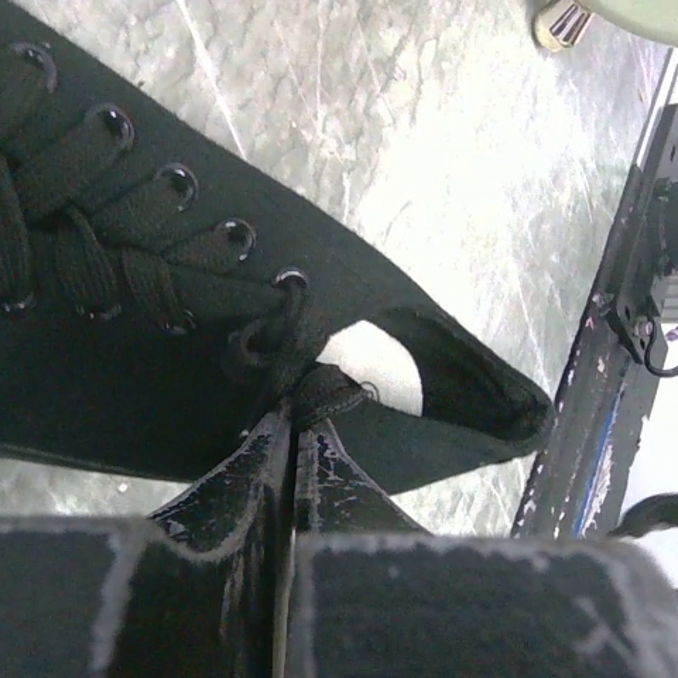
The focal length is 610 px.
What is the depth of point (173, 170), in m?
0.122
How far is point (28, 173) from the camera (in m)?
0.107
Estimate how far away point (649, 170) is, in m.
0.428
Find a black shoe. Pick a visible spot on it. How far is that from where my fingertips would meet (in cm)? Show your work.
Where the fingertips would meet: at (299, 414), depth ≈ 14.9 cm
Black shoe: at (120, 283), depth ≈ 11.9 cm
Forward = object depth − fingertip depth = 11.9 − 14.9 = -3.0 cm
Right of the fingertips ≈ -3.4 cm
Down from the fingertips ≈ -2.9 cm
Distance = √(forward² + right² + down²) = √((-3.0)² + (-3.4)² + (-2.9)²) = 5.4 cm
